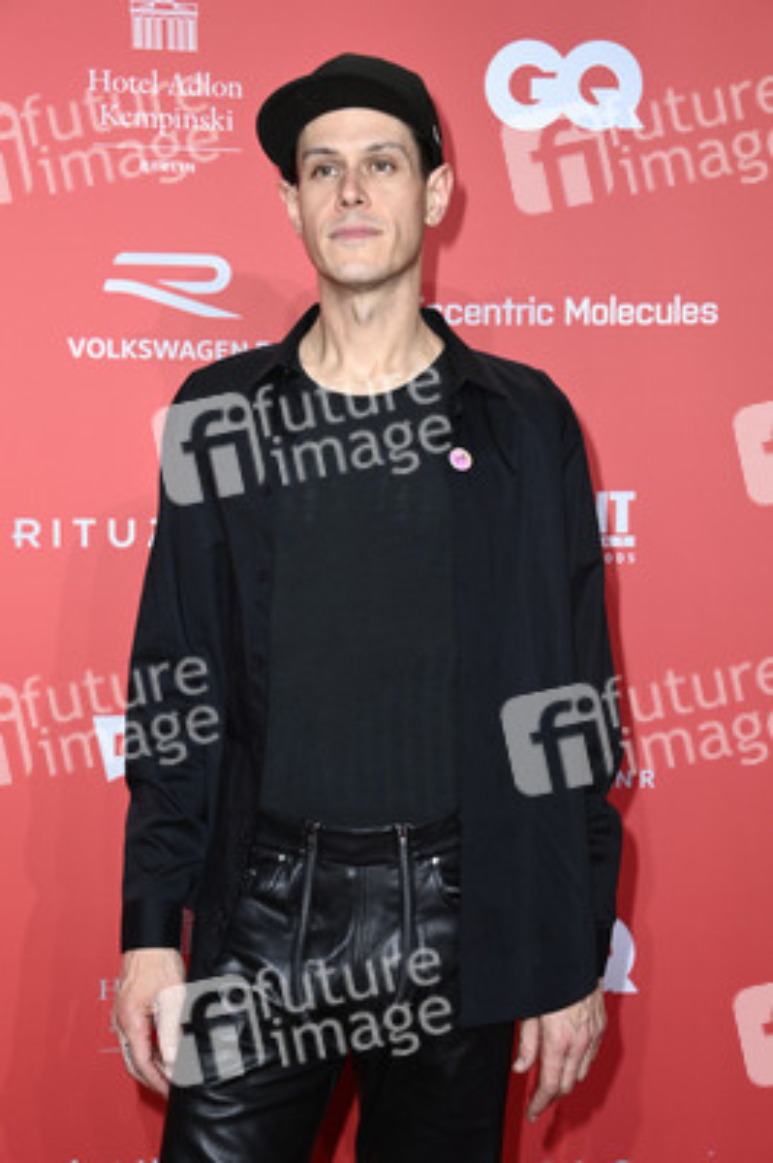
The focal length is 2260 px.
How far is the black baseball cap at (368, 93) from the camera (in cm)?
249.0
